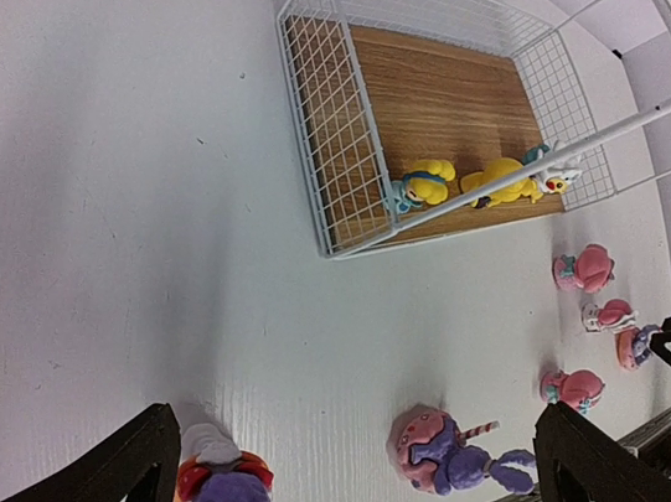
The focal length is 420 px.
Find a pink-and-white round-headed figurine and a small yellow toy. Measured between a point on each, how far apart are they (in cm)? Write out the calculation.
Pink-and-white round-headed figurine: at (587, 273), depth ≈ 37.9 cm
Small yellow toy: at (424, 184), depth ≈ 26.6 cm
Gap across the image ≈ 20.3 cm
Depth gap = 37.9 - 26.6 = 11.3 cm
Straight-line distance = √(gap across the image² + depth gap²) = √(20.3² + 11.3²) = 23.2 cm
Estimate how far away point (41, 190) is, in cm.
19.7
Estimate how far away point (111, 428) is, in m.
0.185
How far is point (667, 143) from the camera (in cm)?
69.5
